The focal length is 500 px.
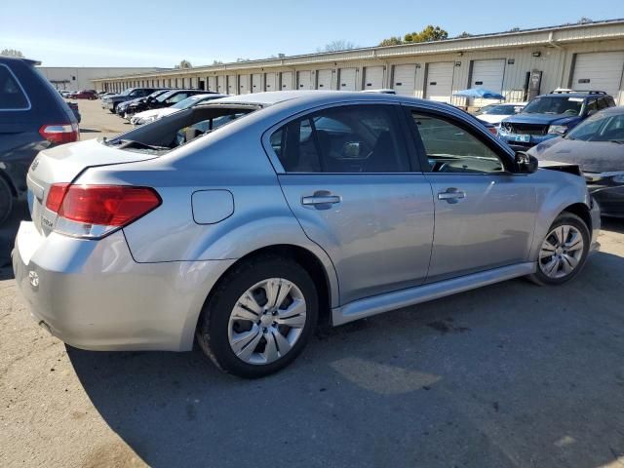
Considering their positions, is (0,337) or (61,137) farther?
(61,137)

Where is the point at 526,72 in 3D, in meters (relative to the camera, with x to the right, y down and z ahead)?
(10.63, -8.02, 24.94)

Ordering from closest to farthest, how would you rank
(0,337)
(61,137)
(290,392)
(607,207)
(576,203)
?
(290,392) < (0,337) < (576,203) < (61,137) < (607,207)

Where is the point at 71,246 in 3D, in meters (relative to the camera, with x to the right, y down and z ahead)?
(-1.14, 0.06, 2.39)

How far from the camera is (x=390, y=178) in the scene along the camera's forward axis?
323 centimetres

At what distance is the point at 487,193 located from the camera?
370 cm

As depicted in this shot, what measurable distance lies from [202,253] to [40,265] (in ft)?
2.56

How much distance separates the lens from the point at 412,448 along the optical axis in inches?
95.5

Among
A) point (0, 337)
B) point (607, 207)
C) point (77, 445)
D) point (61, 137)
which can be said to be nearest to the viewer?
point (77, 445)

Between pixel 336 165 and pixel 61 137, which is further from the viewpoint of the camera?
pixel 61 137

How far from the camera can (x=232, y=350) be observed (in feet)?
9.16

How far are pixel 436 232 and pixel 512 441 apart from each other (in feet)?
4.64

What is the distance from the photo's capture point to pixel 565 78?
912 inches

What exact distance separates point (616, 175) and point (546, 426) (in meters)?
4.87

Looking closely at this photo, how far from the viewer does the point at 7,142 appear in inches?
204

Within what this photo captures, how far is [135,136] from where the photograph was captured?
3.64 metres

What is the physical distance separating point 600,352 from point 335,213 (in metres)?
2.10

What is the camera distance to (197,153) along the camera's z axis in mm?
2641

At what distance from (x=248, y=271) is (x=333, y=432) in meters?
0.94

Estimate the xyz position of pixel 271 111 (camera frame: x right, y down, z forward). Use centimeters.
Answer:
(-24, -72, 295)

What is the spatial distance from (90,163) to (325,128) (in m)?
1.37

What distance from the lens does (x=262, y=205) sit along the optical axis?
269cm

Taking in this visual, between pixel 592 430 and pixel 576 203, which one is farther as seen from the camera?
pixel 576 203
